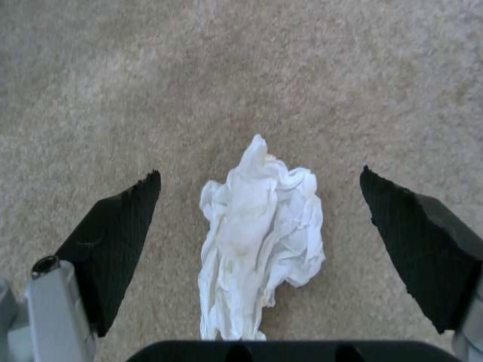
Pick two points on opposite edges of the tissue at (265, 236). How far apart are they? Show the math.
True span ≈ 7.8 cm
Endpoints: (206, 236), (322, 237)
Span in the image = √((322 − 206)² + (237 − 236)²) = 116 px
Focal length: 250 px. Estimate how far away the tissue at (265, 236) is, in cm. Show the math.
Depth = focal length × true span ÷ span in the image = 250 × 7.8 ÷ 116 = 16.8 cm
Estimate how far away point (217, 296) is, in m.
0.158
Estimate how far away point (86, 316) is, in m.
0.071
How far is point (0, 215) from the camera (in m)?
0.239
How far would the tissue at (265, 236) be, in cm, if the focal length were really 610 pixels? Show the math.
Depth = focal length × true span ÷ span in the image = 610 × 7.8 ÷ 116 = 41.0 cm
